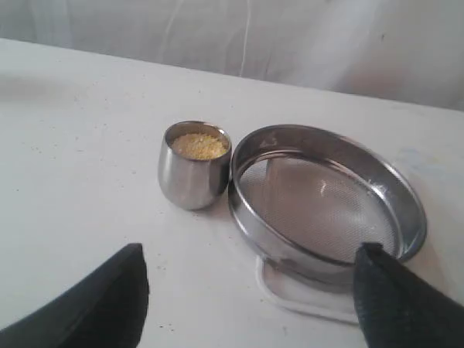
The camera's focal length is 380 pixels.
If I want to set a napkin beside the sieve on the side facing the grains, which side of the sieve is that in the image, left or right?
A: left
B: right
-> A
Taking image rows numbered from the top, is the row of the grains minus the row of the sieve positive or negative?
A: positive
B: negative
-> B
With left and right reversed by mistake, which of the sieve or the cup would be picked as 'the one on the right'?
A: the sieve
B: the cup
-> B
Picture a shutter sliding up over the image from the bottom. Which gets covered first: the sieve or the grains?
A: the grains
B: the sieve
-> B
